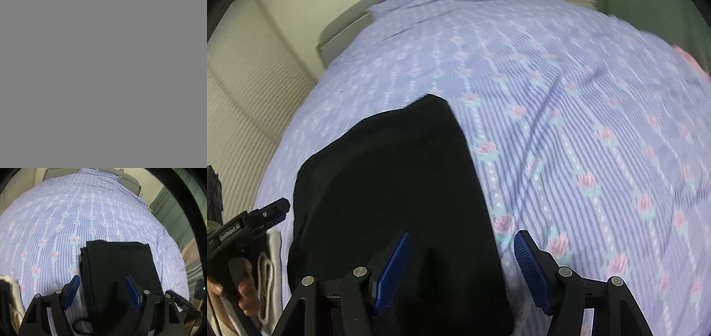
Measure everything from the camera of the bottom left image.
proximity winner the purple floral bedsheet at column 64, row 219 vs the black pants at column 119, row 271:
black pants
measured depth of the point at column 168, row 239 (inches):
20.7
the point at column 83, row 218 distance to camera (inches):
10.1
nearest to cam (the point at column 101, row 300|the point at column 43, row 237):
point at column 101, row 300
the black pants at column 119, row 271 to the purple floral bedsheet at column 64, row 219 straight line (inches):
9.1
depth of the point at column 77, row 314 (inches):
4.8
the point at column 43, row 218 range from camera (inches):
7.9
